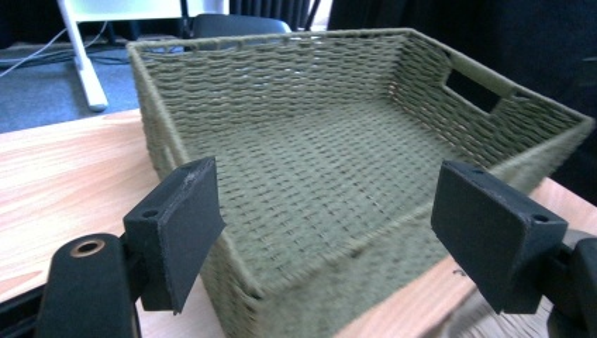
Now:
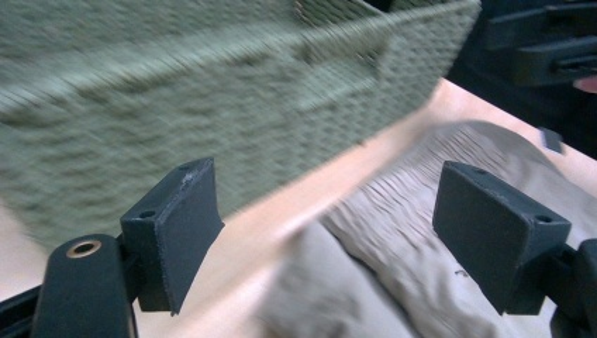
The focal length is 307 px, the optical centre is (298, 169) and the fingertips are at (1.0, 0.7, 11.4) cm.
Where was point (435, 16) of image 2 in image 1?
[557, 144]
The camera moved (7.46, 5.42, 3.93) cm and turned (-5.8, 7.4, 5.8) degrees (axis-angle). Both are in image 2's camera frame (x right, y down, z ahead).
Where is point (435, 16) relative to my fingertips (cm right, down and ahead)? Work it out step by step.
In image 1: (557, 144)
Lens distortion: small
Corrected for the turn = (557, 144) rotated by (5.8, -7.4, -5.8) degrees = (494, 94)
Disparity in y = 94 - 16 = 78 px
Pixels from centre = 94 - 169 = -75 px
Depth = (focal length · move down - pixels from centre · move ahead) / disparity = (307 · 5.42 - (-75) · 3.93) / 78 = (1663.94 - (-294.75)) / 78 = 1958.69 / 78 = 25.1 cm
Right of the camera ≈ 11.3 cm
Down from the camera ≈ -12.7 cm
From the fingertips = (right, down, depth) - fingertips = (11.3, -12.7, 25.1) - (1.0, 0.7, 11.4) = (10.3, -13.4, 13.7) cm
Would the fingertips close on that exact spot? no
